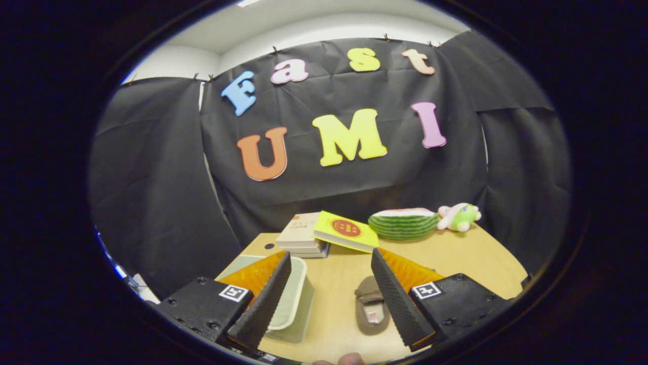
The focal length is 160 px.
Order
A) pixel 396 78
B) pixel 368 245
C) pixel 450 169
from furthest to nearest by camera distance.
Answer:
1. pixel 450 169
2. pixel 396 78
3. pixel 368 245

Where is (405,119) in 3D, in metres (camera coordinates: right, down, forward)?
(0.401, -0.392, 0.722)

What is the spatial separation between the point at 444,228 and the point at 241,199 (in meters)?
1.172

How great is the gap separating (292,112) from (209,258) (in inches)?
46.11

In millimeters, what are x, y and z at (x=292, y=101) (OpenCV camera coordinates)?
(-196, -524, 768)

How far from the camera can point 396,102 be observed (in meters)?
0.706

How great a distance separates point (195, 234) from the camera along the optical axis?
2.313 ft

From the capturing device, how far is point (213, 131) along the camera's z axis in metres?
0.811

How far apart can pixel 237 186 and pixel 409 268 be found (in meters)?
1.035

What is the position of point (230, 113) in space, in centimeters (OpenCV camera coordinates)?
(-64.3, -52.9, 81.9)

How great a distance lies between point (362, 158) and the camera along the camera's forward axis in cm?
80.4

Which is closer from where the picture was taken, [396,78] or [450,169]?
[396,78]

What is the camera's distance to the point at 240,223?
1002 mm

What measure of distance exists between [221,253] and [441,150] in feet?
5.206

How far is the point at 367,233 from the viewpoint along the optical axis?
0.629 metres

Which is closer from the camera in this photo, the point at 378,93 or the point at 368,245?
the point at 368,245

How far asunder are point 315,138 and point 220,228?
931 millimetres

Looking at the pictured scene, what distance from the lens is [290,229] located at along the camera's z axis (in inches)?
26.14

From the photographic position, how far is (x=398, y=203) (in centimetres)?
83.0

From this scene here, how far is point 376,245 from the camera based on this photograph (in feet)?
1.834

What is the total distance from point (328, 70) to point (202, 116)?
89.3 cm

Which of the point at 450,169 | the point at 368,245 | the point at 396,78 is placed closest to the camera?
the point at 368,245
